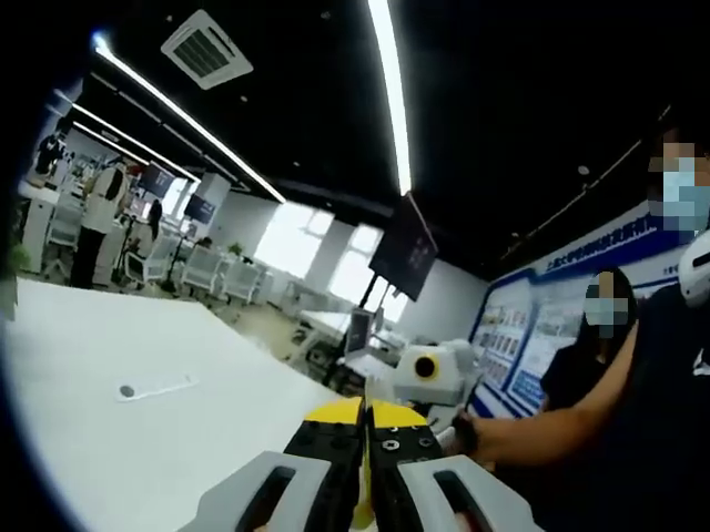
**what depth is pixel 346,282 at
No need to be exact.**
478 centimetres.

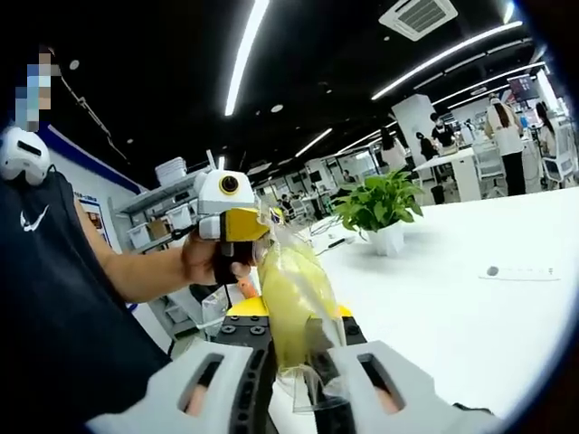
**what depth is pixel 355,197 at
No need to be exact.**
68 centimetres.

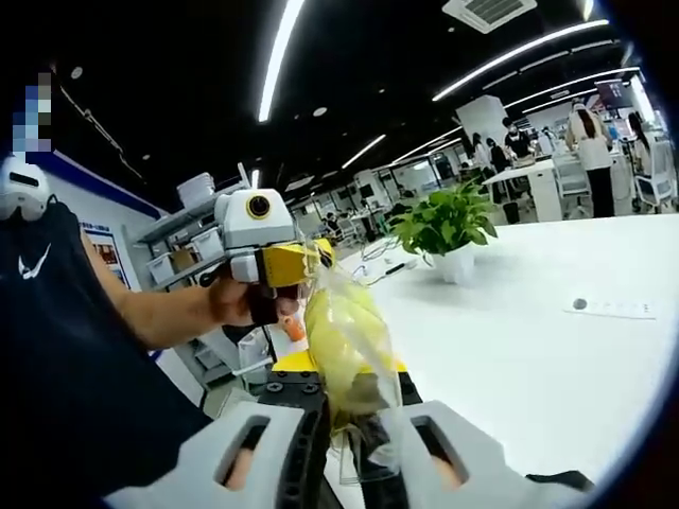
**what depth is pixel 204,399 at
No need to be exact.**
166 centimetres.

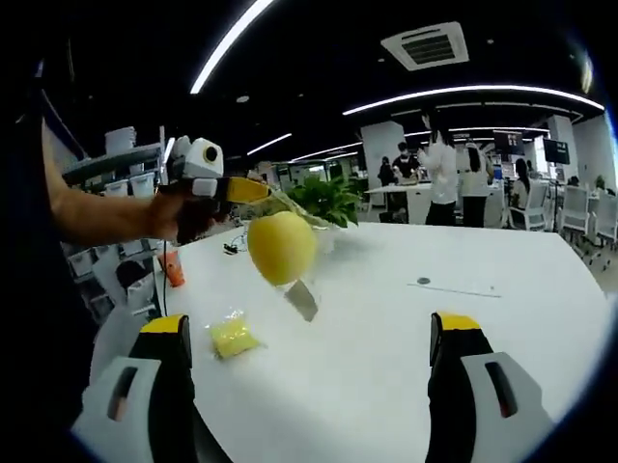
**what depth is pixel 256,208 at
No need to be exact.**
22 centimetres.

